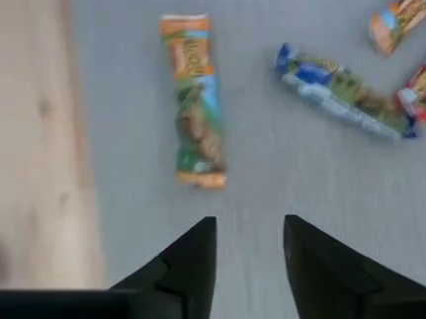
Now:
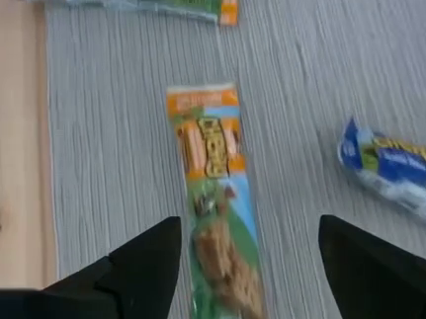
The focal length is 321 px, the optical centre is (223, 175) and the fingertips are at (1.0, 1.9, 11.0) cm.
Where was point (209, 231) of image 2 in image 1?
[188, 112]
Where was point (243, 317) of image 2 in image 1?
[210, 165]
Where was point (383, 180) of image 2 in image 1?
[301, 81]
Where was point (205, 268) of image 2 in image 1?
[186, 133]
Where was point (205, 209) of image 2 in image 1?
[185, 98]
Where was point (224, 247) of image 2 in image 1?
[199, 122]
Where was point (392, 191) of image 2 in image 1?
[307, 89]
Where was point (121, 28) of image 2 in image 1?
out of view
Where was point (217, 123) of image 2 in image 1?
[195, 41]
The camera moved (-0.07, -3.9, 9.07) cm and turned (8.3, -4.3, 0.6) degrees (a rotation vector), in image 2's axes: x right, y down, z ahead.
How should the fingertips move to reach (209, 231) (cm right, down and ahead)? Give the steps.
Match in image 1: (188, 112)
Lens distortion: small
Without the rotation = (188, 112) rotated by (-8.3, 4.3, -0.6) degrees = (212, 160)
Disparity in y = 160 - 231 = -71 px
Pixels from centre = 160 - 175 = -15 px
Depth = (focal length * move down - pixels from centre * move ahead) / disparity = (321 * (-3.9) - (-15) * 9.07) / (-71) = (-1251.9 - (-136.05)) / (-71) = -1115.85 / (-71) = 15.7 cm
Right of the camera = (x - centre x) * depth / focal length = (209 - 223) * 15.7 / 321 = -0.7 cm
Down from the camera = (y - centre y) * depth / focal length = (231 - 175) * 15.7 / 321 = 2.7 cm
Offset = (right, down, depth) - fingertips = (-0.7, 2.7, 15.7) - (1.0, 1.9, 11.0) = (-1.7, 0.8, 4.7) cm
Between the fingers? no
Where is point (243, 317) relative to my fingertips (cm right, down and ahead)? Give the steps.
Match in image 1: (210, 165)
Lens distortion: small
Without the rotation = (210, 165) rotated by (-8.3, 4.3, -0.6) degrees = (234, 212)
Disparity in y = 212 - 317 = -105 px
Pixels from centre = 212 - 175 = 37 px
Depth = (focal length * move down - pixels from centre * move ahead) / disparity = (321 * (-3.9) - 37 * 9.07) / (-105) = (-1251.9 - 335.59) / (-105) = -1587.49 / (-105) = 15.1 cm
Right of the camera = (x - centre x) * depth / focal length = (243 - 223) * 15.1 / 321 = 0.9 cm
Down from the camera = (y - centre y) * depth / focal length = (317 - 175) * 15.1 / 321 = 6.7 cm
Offset = (right, down, depth) - fingertips = (0.9, 6.7, 15.1) - (1.0, 1.9, 11.0) = (-0.1, 4.8, 4.1) cm
Between the fingers? no
